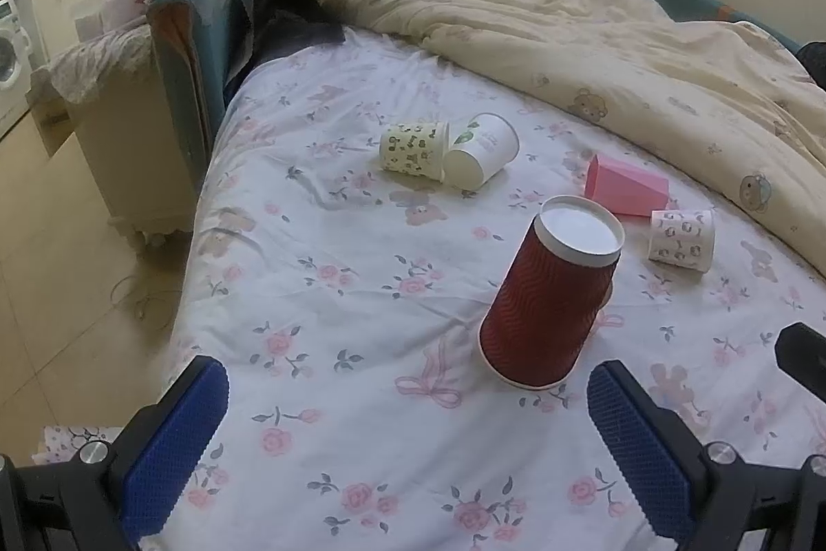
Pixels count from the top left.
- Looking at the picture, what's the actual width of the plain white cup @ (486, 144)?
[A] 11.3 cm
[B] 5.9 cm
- B
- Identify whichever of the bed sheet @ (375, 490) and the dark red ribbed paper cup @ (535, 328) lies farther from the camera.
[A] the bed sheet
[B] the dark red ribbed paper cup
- B
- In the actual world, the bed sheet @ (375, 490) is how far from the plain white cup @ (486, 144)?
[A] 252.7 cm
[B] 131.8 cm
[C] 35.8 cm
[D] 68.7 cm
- C
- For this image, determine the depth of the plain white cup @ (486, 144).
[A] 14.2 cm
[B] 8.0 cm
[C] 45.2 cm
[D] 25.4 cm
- C
